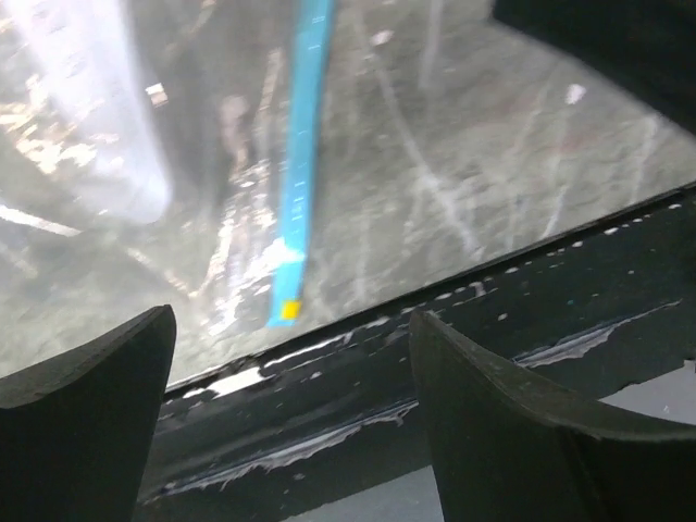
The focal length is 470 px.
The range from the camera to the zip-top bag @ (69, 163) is 22.2 centimeters.
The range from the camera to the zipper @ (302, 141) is 23.7 centimeters.
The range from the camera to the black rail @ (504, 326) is 29.2 centimeters.
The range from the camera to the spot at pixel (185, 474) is 29.2 centimeters.
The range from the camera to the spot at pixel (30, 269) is 23.7 centimeters.
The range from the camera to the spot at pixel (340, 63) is 22.8 centimeters.
